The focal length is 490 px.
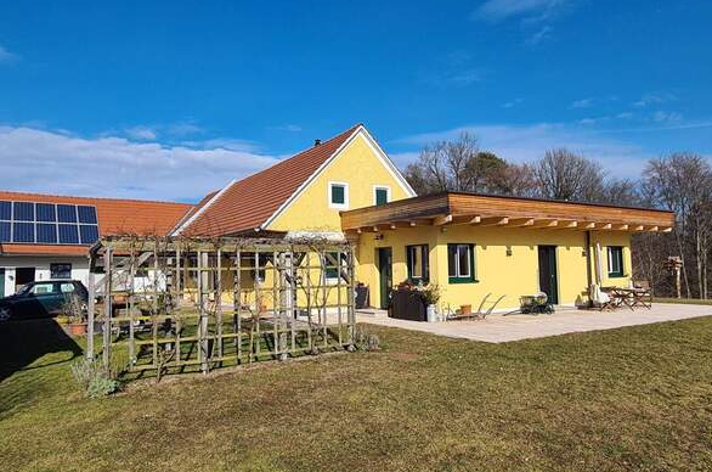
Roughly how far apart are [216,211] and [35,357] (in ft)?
48.1

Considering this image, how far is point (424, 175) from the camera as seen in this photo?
138 feet

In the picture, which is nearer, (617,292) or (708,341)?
(708,341)

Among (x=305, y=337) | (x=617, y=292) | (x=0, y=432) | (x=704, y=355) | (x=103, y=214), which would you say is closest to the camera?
(x=0, y=432)

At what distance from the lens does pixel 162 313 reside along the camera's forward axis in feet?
41.5

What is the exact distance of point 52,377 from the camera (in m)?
7.90

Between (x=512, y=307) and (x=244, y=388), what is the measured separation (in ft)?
36.5

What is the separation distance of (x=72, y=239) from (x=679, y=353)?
24.5m

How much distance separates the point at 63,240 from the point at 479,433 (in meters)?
23.9

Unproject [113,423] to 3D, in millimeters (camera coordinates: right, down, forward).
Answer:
(-2714, 2101, 5538)

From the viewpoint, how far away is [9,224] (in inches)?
903

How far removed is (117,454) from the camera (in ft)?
15.3

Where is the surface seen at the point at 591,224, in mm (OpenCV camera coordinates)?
(7832, -386, 16384)

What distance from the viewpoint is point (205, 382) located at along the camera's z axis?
7.36 meters

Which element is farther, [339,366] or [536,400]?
[339,366]

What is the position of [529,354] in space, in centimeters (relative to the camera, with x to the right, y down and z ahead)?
(305, 208, 868)

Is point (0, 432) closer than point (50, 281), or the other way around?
point (0, 432)

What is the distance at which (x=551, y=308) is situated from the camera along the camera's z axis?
50.7 ft

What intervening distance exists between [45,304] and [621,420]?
18.6 metres

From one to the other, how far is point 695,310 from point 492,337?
9266mm

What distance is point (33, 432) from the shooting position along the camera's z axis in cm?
529

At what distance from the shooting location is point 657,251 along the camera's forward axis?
116ft

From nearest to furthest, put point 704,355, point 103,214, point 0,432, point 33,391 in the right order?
1. point 0,432
2. point 33,391
3. point 704,355
4. point 103,214
